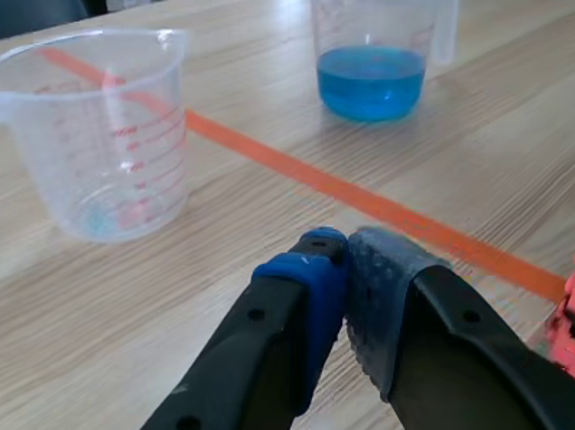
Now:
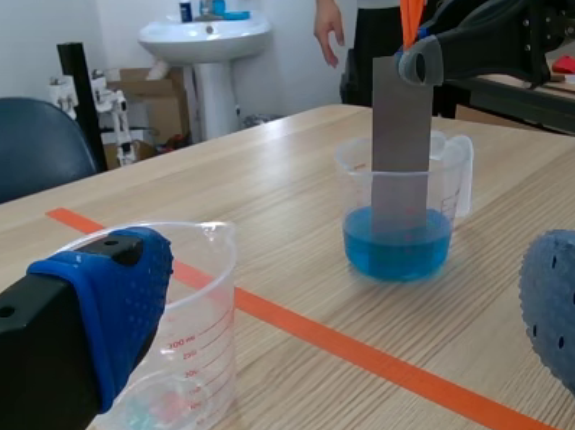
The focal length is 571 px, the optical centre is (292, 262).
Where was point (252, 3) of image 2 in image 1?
out of view
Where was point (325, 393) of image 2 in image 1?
[276, 207]
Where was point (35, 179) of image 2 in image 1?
[25, 24]
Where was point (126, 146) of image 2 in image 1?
hidden
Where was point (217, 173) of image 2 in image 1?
[207, 21]
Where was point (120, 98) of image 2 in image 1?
out of view
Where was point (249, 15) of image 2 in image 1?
out of view
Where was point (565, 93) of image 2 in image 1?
out of view
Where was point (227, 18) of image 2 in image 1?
out of view
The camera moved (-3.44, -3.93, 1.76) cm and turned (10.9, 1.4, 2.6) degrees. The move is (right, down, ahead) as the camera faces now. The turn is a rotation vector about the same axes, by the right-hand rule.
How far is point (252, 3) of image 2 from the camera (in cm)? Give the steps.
Match in image 1: out of view, so can't triangulate
Depth by eye ~ 273.9 cm
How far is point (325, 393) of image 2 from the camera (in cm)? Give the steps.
Match in image 1: (276, 207)
Lens distortion: small
Without the rotation = (276, 207) rotated by (-10.9, -1.4, -2.6) degrees = (262, 317)
Parallax in y = 317 - 393 = -76 px
Pixels from centre = 317 - 262 = 55 px
Depth = (focal length * move down - pixels from centre * move ahead) / parallax = (571 * (-3.93) - 55 * 1.76) / (-76) = (-2244.03 - 96.8) / (-76) = -2340.83 / (-76) = 30.8 cm
